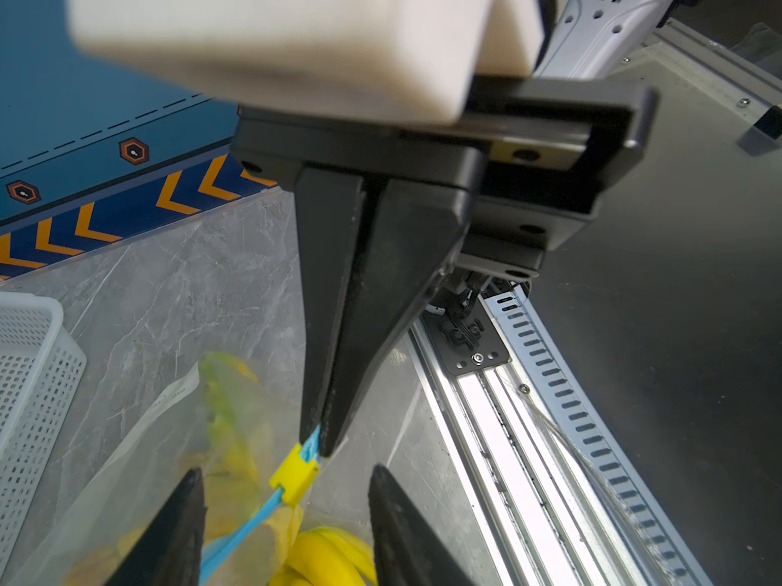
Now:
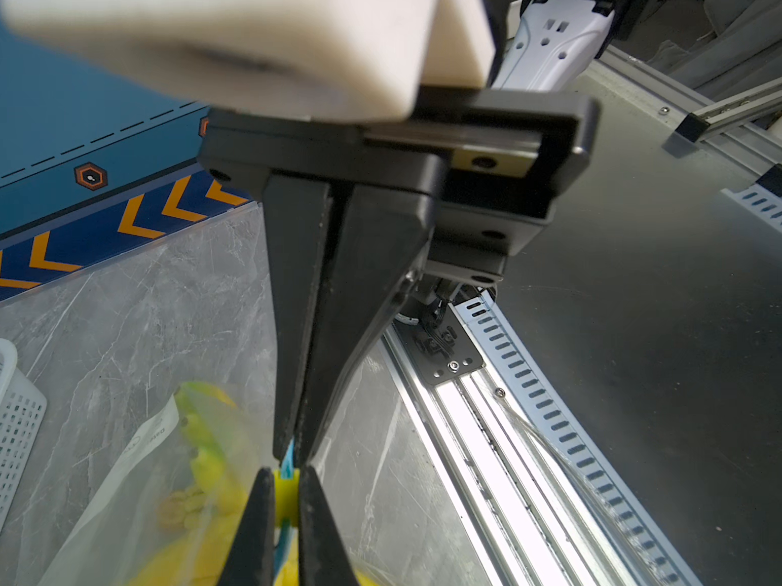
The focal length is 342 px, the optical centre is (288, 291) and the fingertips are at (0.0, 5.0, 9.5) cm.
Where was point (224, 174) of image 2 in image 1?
[256, 166]
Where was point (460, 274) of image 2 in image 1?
[493, 268]
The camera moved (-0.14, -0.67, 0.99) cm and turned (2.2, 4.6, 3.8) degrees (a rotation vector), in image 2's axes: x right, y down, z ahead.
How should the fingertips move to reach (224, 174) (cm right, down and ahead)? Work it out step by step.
In image 1: (256, 166)
Lens distortion: small, but non-square pixels can throw off triangulation
Depth ~ 11.5 cm
Right of the camera ~ -2.2 cm
Down from the camera ~ -3.7 cm
Offset = (right, down, depth) - fingertips = (-2.2, -3.7, 11.5) - (0.0, 5.0, 9.5) = (-2.2, -8.7, 2.0) cm
Would closing now pinch that exact spot? no
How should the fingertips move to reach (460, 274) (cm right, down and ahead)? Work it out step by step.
In image 1: (493, 268)
Lens distortion: small
Corrected for the turn = (493, 268) rotated by (-2.2, -4.6, -3.8) degrees = (455, 270)
Disparity in x = 455 - 460 = -5 px, too small to triangulate
Depth ~ 12.7 cm
Right of the camera = (x - centre x) * depth / focal length = (460 - 288) * 12.7 / 342 = 6.4 cm
Down from the camera = (y - centre y) * depth / focal length = (274 - 291) * 12.7 / 342 = -0.6 cm
Offset = (right, down, depth) - fingertips = (6.4, -0.6, 12.7) - (0.0, 5.0, 9.5) = (6.4, -5.6, 3.2) cm
Would closing now pinch that exact spot? no
